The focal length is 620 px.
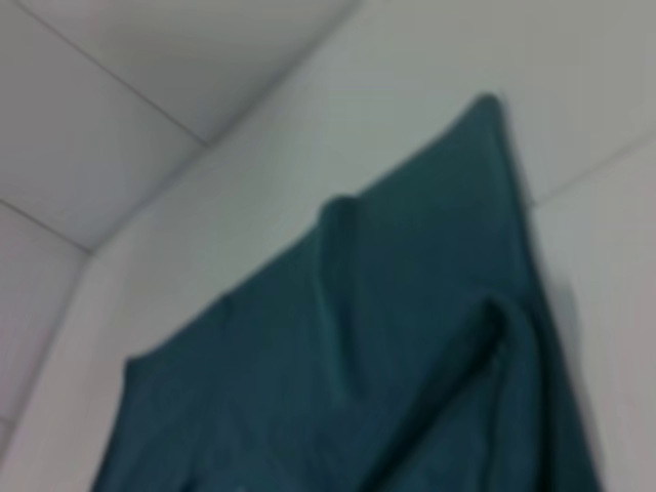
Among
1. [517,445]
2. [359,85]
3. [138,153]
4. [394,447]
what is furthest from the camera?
[138,153]

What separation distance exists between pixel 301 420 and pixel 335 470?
2.49 inches

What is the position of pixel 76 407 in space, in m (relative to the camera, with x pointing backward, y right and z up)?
(-0.846, -0.347, -0.215)

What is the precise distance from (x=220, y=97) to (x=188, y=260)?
1.050ft

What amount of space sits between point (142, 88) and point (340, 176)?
53.3 centimetres

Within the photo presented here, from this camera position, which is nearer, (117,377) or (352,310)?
(352,310)

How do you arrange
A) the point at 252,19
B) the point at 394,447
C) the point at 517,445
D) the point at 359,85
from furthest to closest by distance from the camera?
the point at 252,19, the point at 359,85, the point at 394,447, the point at 517,445

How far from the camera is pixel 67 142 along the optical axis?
3.617 feet

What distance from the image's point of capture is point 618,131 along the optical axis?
38.0cm

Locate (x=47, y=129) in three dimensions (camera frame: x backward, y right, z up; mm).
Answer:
(-1085, -495, 205)

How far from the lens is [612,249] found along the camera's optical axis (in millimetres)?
333

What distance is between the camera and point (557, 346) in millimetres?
323

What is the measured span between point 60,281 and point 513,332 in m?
1.07

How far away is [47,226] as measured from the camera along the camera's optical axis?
1.24 metres

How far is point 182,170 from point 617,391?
3.145 feet

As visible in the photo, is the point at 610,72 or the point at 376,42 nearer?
the point at 610,72

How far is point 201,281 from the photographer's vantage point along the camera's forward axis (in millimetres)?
760

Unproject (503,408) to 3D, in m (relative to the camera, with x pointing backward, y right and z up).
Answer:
(-0.325, 0.088, -0.083)

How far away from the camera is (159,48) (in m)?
0.97

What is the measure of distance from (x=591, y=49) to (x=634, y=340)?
24.1cm

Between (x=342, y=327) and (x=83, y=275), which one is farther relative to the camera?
(x=83, y=275)

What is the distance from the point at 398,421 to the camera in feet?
1.23

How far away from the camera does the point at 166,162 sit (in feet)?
3.68
